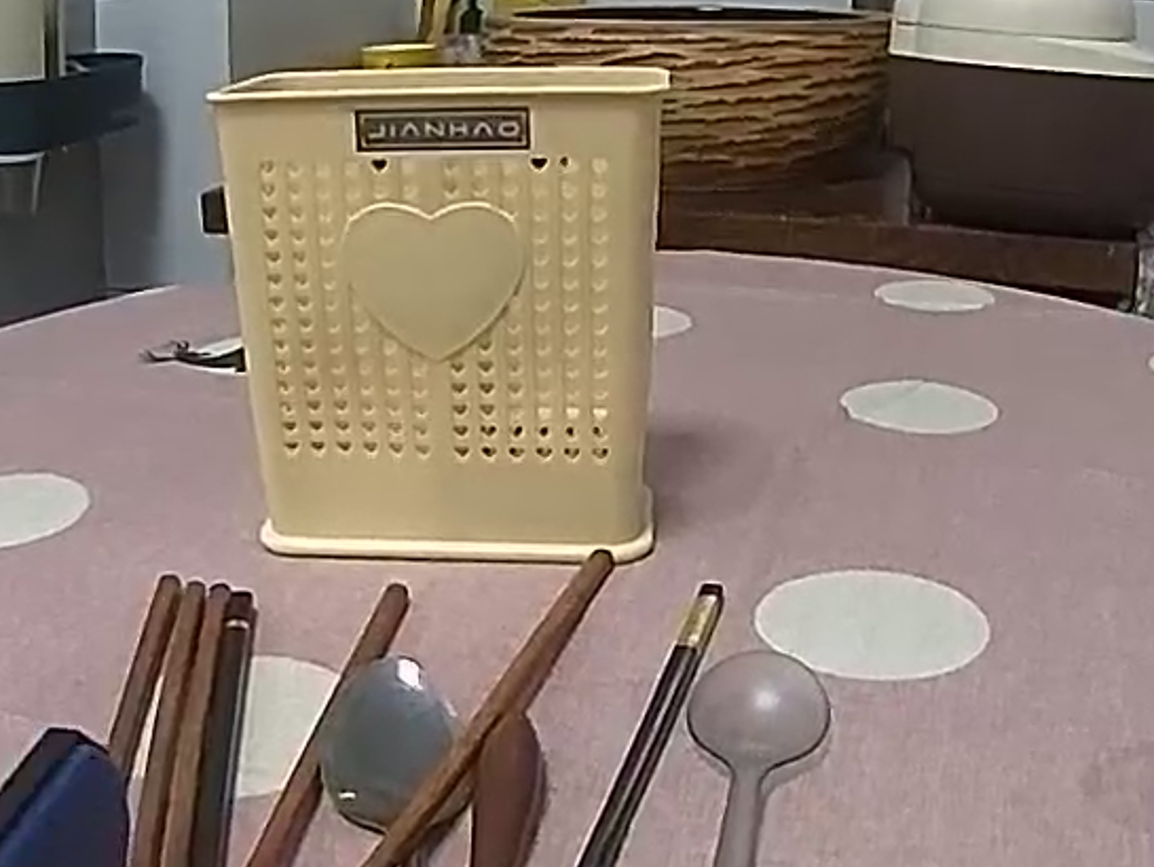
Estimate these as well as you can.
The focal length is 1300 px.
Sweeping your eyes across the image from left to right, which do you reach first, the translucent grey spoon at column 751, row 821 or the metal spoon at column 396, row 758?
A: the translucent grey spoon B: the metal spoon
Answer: B
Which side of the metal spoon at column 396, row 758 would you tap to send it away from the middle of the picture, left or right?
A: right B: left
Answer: A
